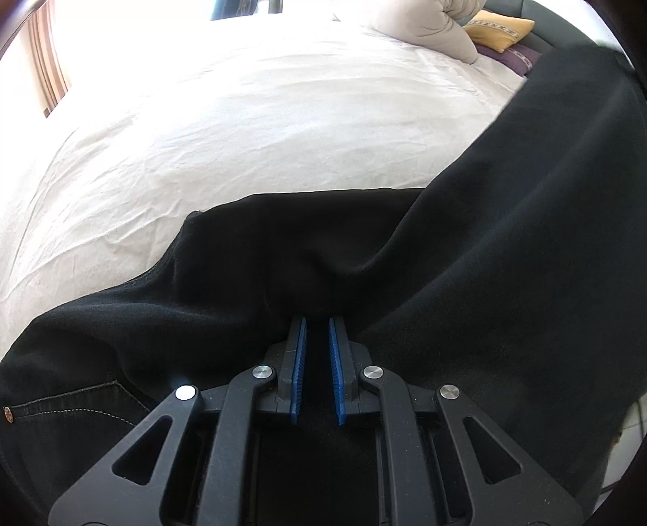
Between point (473, 179) and point (414, 97), the one lying at greater depth is point (414, 97).
Seen from the camera, point (109, 271) lies at a depth of 14.6 cm.
The camera sees point (324, 62) at a depth of 32.2 cm.
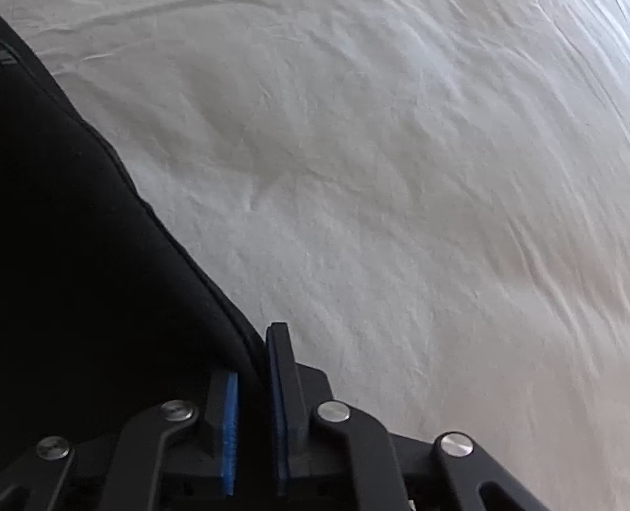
Between point (115, 345) and point (504, 43), the one lying at greater depth is point (504, 43).
Seen from the camera, point (349, 181) lies at a depth of 21.1 cm.
The camera sees point (476, 341) at a depth of 21.7 cm.
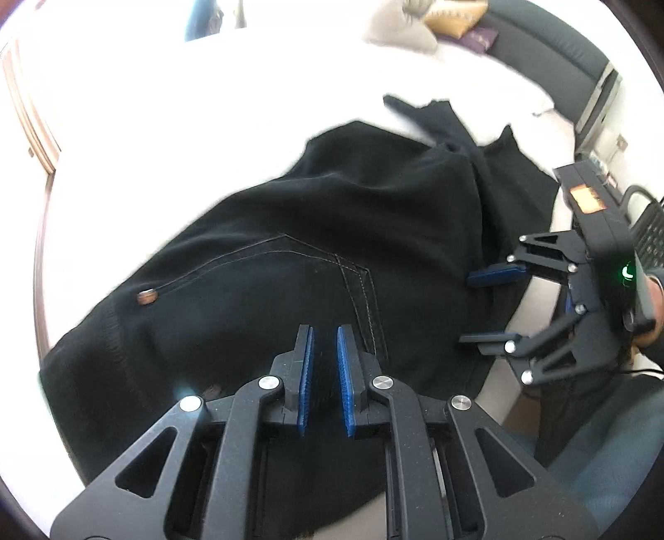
Between point (464, 404) and point (168, 329), the one lying at greater depth is point (168, 329).
Seen from the camera, point (416, 345) lies at a depth of 15.8 cm.
The camera sees point (460, 321) at a depth of 17.3 cm.
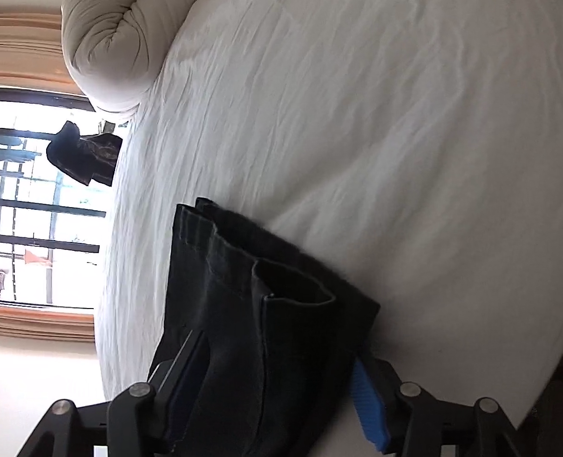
Between point (305, 243) and point (360, 337), the one lying at greater depth is point (305, 243).
Seen from the camera, point (183, 330) lies at a depth of 23.1 cm.
The camera sees point (53, 141) at a depth of 160.8 cm.
